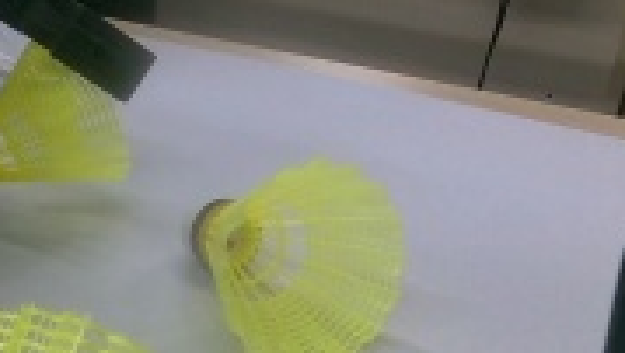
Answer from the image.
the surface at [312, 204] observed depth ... 10 in
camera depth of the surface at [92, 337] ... 6 in
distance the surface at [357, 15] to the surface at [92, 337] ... 61 in
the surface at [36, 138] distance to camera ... 12 in
